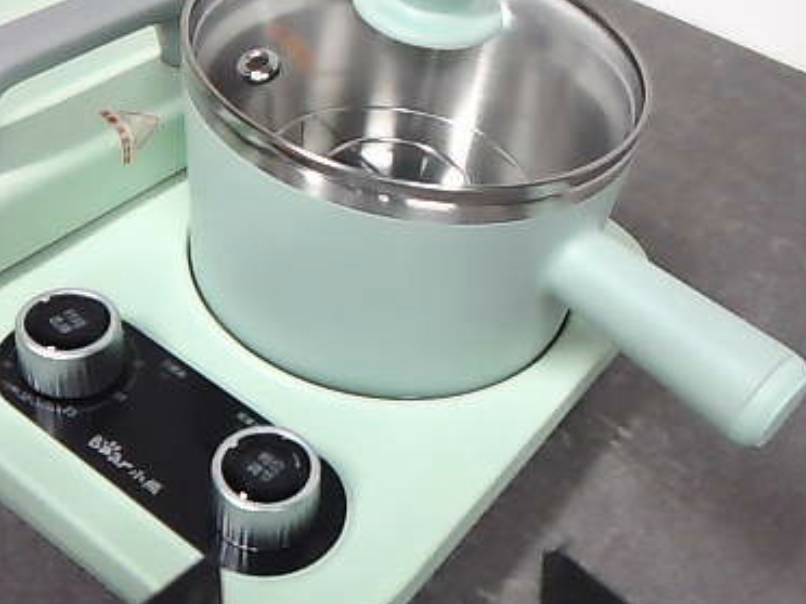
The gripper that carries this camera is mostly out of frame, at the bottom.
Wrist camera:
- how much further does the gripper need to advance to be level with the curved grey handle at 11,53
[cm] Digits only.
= 24.0
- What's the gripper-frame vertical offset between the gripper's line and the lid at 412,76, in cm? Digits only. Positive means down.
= -4.1
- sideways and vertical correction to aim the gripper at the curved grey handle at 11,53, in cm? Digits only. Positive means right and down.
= -12.4, -4.7
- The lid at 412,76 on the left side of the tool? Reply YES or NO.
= NO
